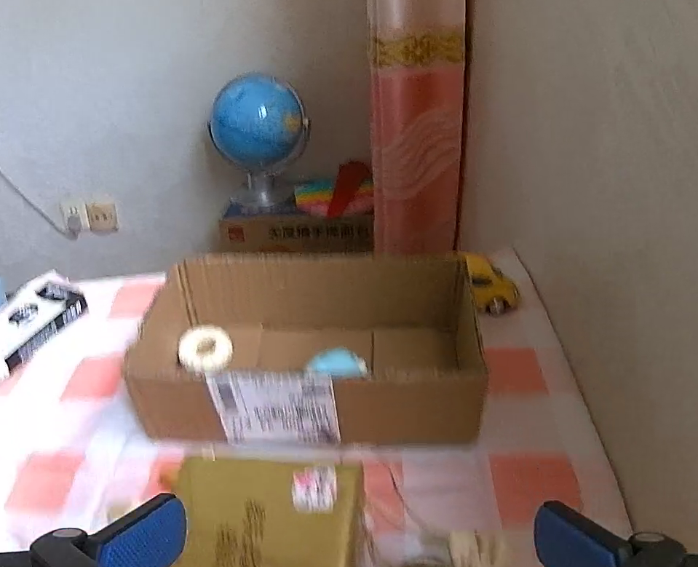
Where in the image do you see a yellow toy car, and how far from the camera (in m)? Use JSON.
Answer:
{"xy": [490, 290], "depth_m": 0.461}

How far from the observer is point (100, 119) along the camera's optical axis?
4.031 feet

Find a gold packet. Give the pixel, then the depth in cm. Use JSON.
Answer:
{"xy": [265, 555], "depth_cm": 20.9}

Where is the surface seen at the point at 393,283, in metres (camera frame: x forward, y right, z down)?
(0.423, 0.034, 0.000)

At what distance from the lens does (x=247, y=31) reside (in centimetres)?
114.0

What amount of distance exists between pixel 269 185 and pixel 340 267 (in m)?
0.828

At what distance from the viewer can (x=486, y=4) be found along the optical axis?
67.1 centimetres

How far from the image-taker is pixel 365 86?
1.207 metres

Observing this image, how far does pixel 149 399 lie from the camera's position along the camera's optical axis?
320 millimetres

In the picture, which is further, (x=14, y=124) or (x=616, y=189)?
(x=14, y=124)

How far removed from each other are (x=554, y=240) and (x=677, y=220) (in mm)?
203

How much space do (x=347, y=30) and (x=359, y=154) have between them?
0.306 meters

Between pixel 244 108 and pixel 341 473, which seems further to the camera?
pixel 244 108

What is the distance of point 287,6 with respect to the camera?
1112mm

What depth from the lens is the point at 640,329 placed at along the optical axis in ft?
0.963

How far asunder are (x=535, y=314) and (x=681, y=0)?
0.305m

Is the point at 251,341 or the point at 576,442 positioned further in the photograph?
the point at 251,341

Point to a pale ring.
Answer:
(204, 349)

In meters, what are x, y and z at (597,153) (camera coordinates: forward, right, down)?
(0.359, 0.178, -0.100)

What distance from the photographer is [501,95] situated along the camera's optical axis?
2.068 ft
